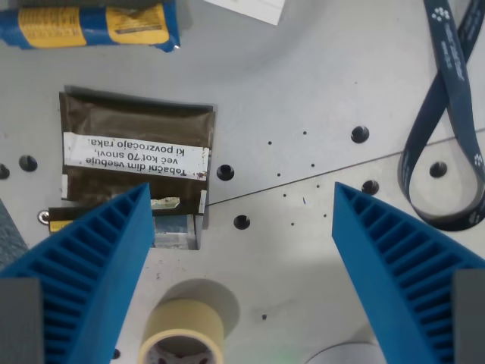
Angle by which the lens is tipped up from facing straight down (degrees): 24
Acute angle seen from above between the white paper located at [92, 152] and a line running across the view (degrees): 7
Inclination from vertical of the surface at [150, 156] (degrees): 87
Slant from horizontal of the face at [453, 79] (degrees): 11
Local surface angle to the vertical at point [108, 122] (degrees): 84
